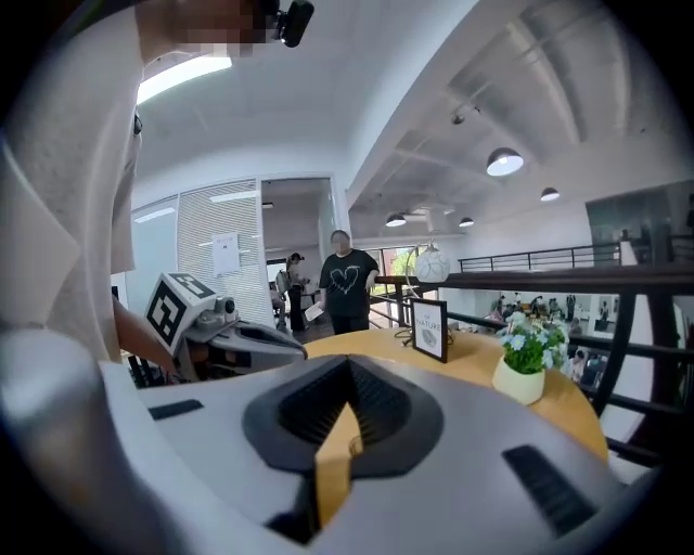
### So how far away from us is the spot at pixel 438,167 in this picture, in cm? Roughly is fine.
It's roughly 304 cm from the lens.

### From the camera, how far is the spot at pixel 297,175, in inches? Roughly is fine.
It's 74 in away.

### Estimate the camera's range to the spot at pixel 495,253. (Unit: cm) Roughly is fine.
It's roughly 387 cm from the lens.

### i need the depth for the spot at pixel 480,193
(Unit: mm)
Roughly 3915 mm from the viewpoint.

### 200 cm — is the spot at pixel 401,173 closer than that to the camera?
no

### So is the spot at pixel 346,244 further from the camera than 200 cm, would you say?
no

